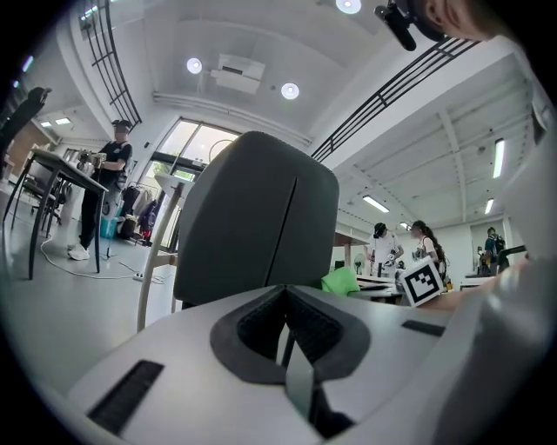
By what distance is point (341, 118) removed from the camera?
302.0cm

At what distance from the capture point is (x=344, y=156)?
2250 mm

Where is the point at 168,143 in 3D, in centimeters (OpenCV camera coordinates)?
(-378.1, -262.6, 327.4)

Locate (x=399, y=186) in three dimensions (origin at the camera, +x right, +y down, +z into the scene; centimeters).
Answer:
(309.5, -90.5, 268.0)

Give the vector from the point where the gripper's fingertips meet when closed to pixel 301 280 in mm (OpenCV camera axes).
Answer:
(48, 101, 212)

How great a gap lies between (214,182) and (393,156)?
320.1 cm

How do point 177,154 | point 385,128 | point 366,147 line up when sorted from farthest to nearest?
1. point 177,154
2. point 366,147
3. point 385,128

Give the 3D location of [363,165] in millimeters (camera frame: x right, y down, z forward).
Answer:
(1833, -1227, 2494)

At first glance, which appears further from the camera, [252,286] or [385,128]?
[385,128]

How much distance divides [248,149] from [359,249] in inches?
240.41

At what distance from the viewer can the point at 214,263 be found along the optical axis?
0.237 meters

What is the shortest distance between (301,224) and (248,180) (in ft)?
0.520

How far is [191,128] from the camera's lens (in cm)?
370.1

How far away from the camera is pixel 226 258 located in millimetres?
246

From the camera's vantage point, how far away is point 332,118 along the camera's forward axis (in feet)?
11.654

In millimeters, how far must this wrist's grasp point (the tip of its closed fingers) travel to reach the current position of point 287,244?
190

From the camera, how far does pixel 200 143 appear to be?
375.0 centimetres

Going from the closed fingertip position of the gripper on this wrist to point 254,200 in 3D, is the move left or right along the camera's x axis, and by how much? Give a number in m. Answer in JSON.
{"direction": "left", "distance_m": 0.060}

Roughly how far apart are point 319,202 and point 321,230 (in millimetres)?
75

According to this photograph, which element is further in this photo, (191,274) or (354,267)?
(354,267)

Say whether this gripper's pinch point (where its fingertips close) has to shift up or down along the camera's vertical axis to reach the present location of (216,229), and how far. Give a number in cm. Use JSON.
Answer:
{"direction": "up", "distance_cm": 3.6}

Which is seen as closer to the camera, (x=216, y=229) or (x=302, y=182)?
(x=216, y=229)

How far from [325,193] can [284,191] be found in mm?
129

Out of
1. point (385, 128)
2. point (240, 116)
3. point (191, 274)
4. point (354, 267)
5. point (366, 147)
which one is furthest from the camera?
point (354, 267)

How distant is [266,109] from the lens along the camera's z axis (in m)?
3.954

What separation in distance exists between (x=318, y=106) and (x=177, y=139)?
16.057 ft

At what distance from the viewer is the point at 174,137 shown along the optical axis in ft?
11.139
